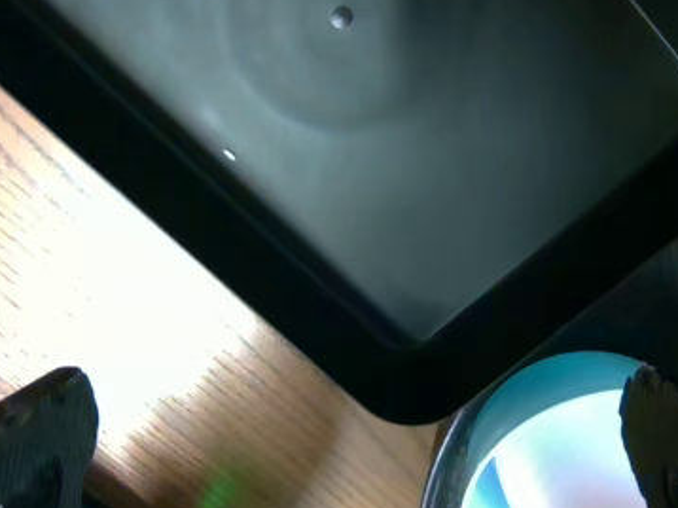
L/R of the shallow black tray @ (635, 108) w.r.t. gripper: right
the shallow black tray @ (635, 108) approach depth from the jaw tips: 15.9 cm
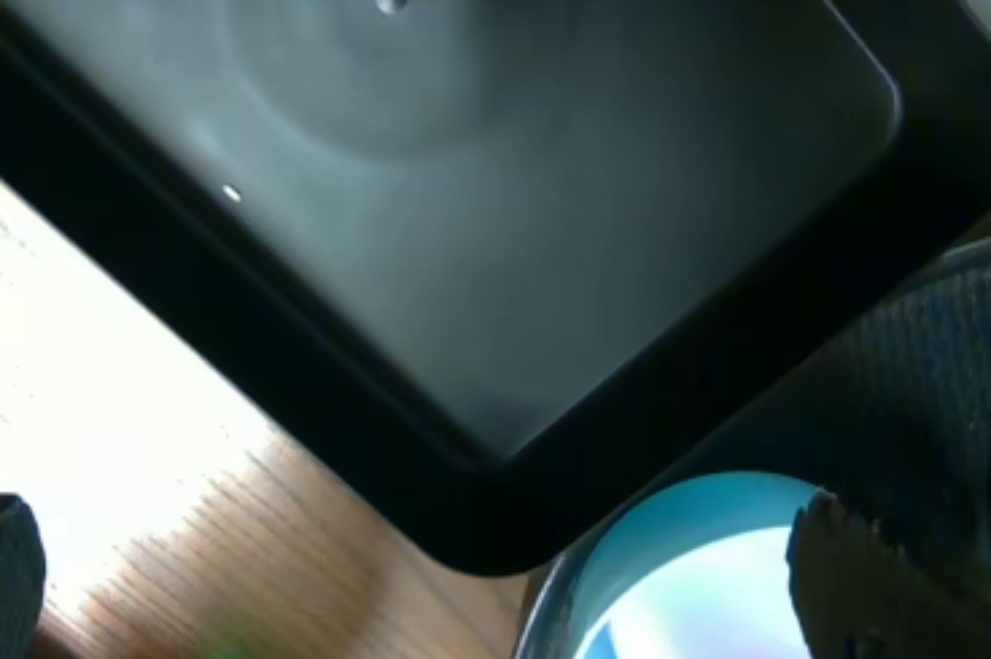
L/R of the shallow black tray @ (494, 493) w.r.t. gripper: right
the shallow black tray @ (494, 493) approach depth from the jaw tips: 13.2 cm
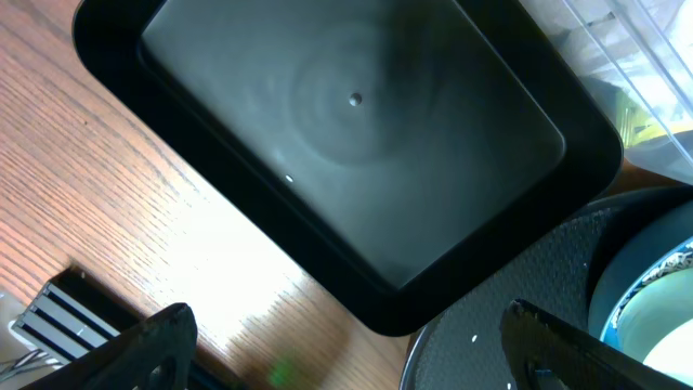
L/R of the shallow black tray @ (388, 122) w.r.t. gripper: right
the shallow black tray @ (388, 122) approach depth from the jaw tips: 15.9 cm
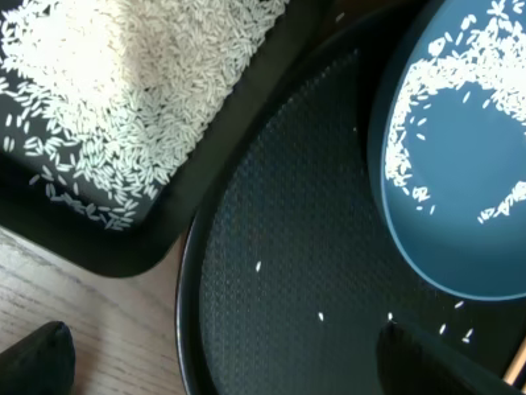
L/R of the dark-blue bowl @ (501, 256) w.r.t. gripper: right
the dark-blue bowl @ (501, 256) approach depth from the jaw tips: 15.6 cm
